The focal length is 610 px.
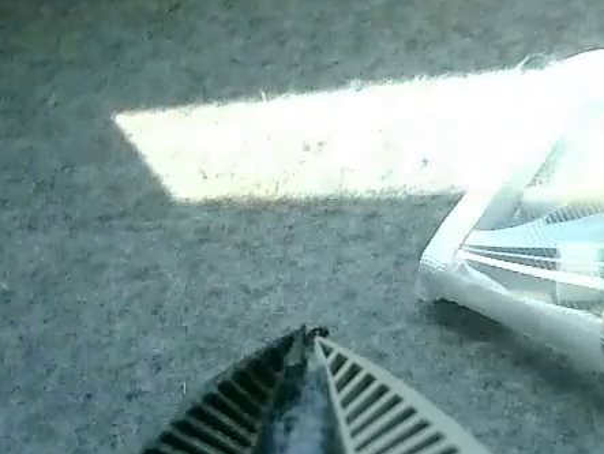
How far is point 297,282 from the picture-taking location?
0.778 ft

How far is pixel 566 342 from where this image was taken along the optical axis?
7.63 inches

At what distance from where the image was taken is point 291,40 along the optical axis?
310 mm

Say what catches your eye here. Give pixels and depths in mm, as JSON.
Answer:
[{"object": "pouch", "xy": [600, 291], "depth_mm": 191}]

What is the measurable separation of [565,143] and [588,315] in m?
0.082

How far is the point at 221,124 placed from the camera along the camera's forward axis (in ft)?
0.953

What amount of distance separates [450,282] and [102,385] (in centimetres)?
13.5

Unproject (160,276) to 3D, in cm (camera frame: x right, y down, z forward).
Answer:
(-5.8, 2.0, 25.3)

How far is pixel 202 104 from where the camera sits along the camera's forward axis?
0.985 feet

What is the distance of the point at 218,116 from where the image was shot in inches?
11.56

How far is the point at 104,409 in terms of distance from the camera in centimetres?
22.8

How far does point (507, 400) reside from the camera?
0.646ft

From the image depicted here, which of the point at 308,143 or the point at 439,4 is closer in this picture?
the point at 308,143

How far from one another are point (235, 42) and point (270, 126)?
6.2 centimetres

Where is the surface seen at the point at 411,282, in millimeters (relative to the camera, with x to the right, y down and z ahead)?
(40, 21, 226)

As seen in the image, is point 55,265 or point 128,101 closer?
point 55,265

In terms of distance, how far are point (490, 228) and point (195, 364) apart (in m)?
0.118

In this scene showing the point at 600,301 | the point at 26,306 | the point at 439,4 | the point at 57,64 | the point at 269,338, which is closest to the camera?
the point at 600,301
